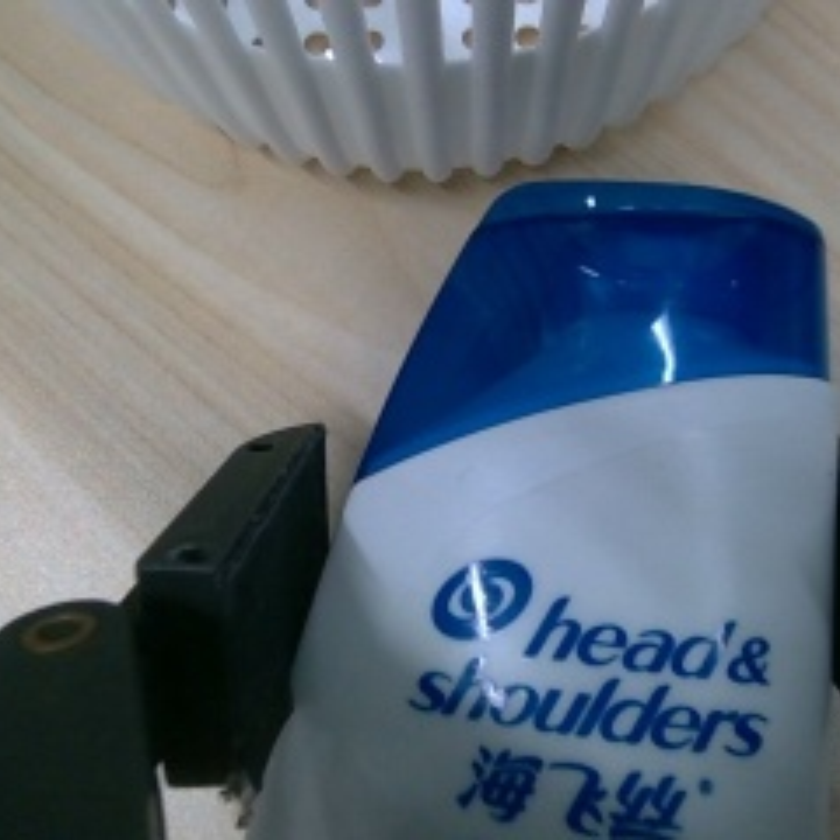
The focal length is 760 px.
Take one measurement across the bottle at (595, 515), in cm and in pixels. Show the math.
True size ≈ 4.7 cm
Endpoints: (347, 508), (829, 522)
Size in pixels = sqrt((829 - 347)^2 + (522 - 508)^2) = 482 px
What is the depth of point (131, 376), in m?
0.11
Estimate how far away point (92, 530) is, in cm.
10.8
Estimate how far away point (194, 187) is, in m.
0.12
